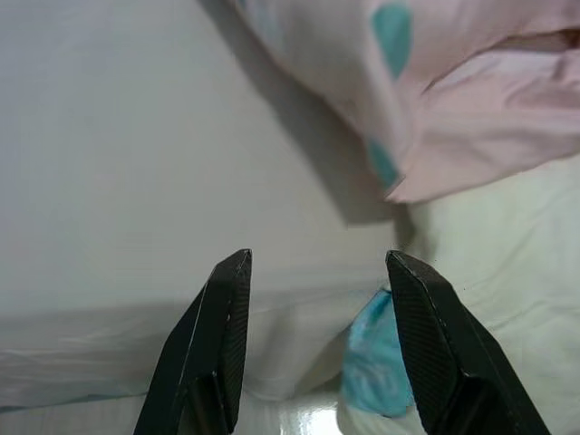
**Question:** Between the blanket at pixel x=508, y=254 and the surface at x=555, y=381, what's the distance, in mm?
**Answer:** 97 mm

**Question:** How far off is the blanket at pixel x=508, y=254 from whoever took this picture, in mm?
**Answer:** 224 mm

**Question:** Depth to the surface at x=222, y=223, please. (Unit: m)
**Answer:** 0.250 m

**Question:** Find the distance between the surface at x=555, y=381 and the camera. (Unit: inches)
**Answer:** 9.5 in

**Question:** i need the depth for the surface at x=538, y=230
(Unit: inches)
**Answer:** 9.0 in

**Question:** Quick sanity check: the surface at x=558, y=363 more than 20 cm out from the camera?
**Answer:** yes

